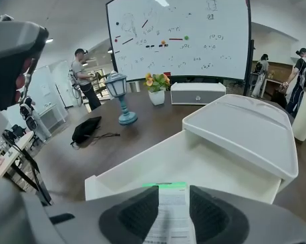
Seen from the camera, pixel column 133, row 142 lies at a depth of 286mm.
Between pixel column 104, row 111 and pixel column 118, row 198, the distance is 591mm.
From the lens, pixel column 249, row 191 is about 83mm away.
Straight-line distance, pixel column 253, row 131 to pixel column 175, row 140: 139mm.
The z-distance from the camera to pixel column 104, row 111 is 586mm.
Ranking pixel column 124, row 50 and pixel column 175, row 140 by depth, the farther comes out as pixel column 124, row 50.
